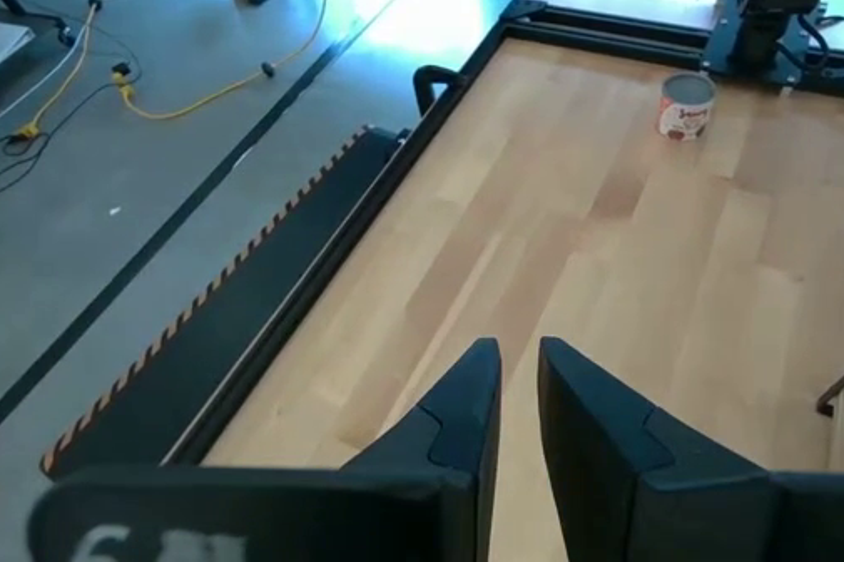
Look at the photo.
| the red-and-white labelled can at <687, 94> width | 5.9 centimetres. |
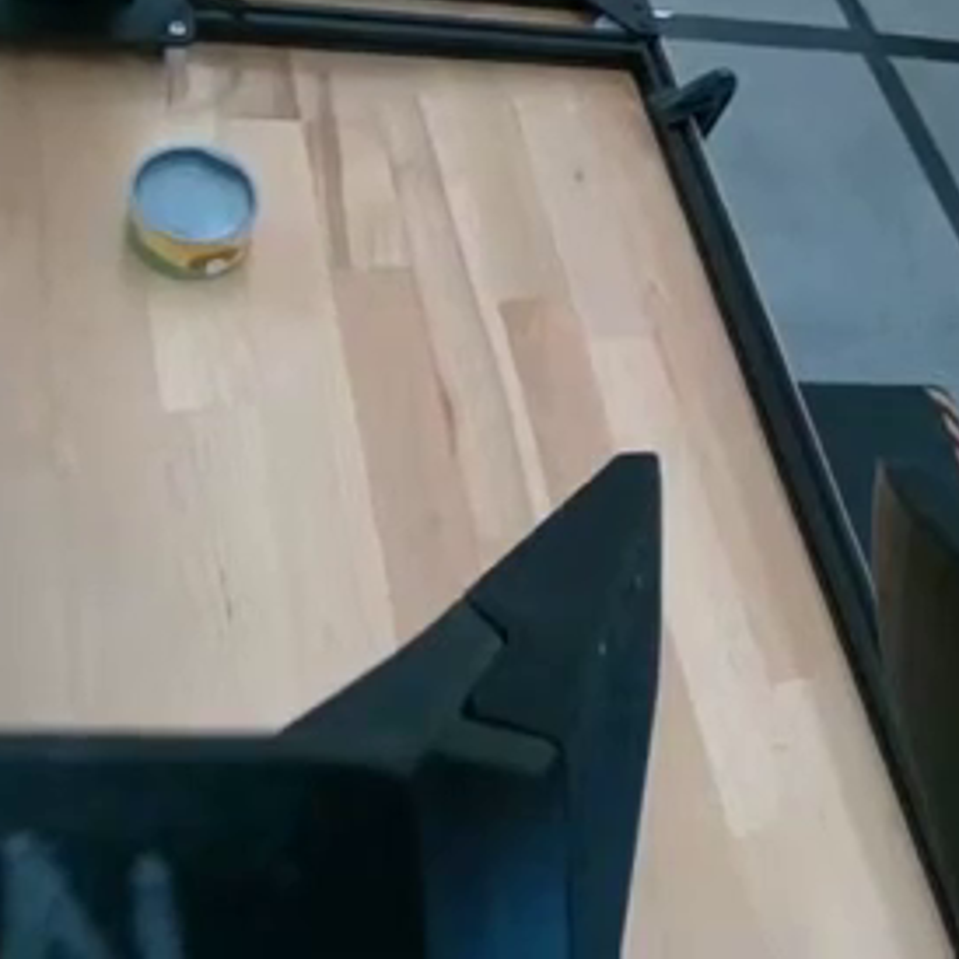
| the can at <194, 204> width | 5.9 centimetres. |
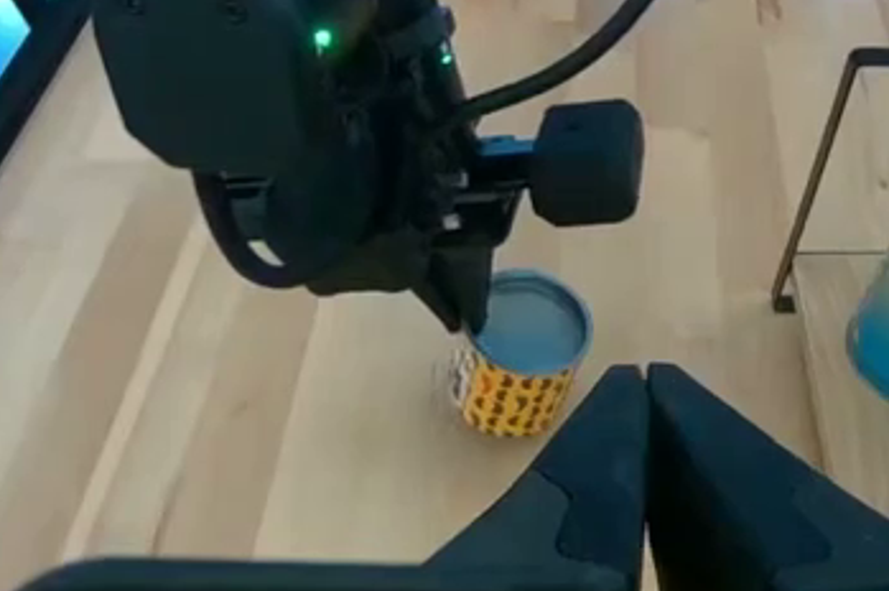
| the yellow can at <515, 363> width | 5.3 centimetres. |
